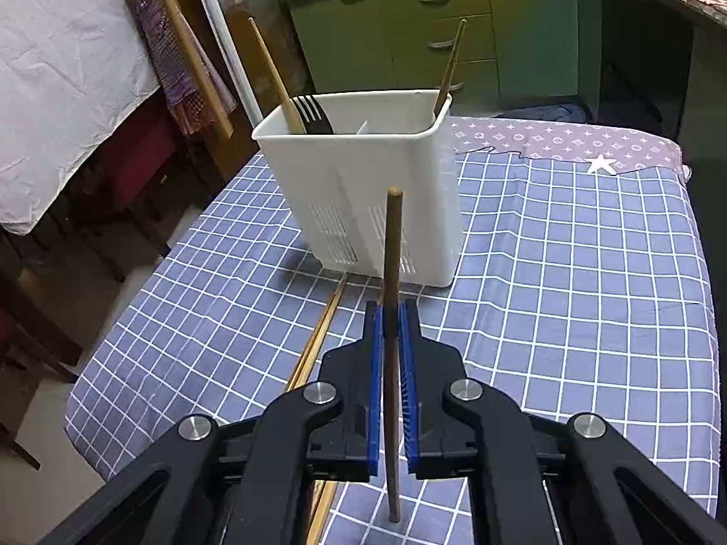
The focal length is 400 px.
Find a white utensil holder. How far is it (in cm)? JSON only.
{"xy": [335, 179], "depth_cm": 28.7}
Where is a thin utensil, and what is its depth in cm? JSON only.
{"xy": [288, 106], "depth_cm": 31.8}
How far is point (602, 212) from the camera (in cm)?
36.3
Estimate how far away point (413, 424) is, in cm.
7.6
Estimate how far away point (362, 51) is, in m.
1.72
